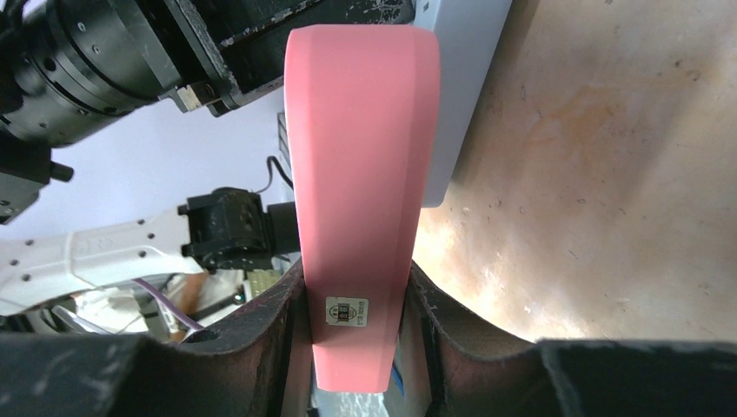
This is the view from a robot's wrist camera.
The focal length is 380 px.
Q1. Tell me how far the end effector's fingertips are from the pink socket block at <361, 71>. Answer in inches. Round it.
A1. Close to 4 inches.

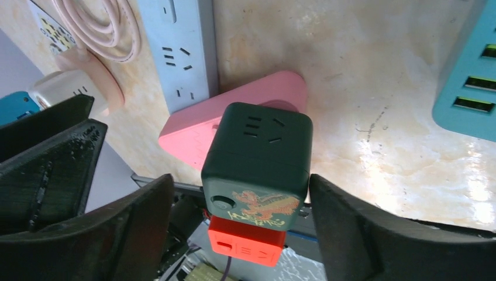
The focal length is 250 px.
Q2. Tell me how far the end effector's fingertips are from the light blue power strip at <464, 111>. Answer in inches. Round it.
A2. Close to 4 inches.

